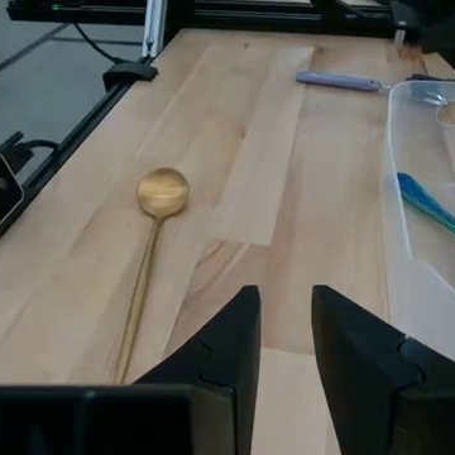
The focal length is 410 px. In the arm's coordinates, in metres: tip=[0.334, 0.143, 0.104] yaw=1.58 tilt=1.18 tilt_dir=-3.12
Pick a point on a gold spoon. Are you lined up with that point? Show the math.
Gold spoon: pixel (158, 201)
Where the gripper would land, going straight down: below the image
Error right in the image ≈ -0.084 m
Error up in the image ≈ 0.171 m
Image right, in the arm's axes = (cos(yaw), sin(yaw)) = (cos(1.58), sin(1.58)) = (-0.009, 1.000)
Image up, in the arm's axes = (-sin(yaw), cos(yaw)) = (-1.000, -0.009)
Move = error right × image right + error up × image up = -0.084 × (-0.009, 1.000) + 0.171 × (-1.000, -0.009) = (-0.170, -0.086) m
Goal = tip + move = (0.334, 0.143) + (-0.170, -0.086) = (0.164, 0.057) m
Length of the move = √((-0.170)² + (-0.086)²) = 0.191 m
Lined up (within 0.02 m)? 0.191 ≥ 0.02, so no
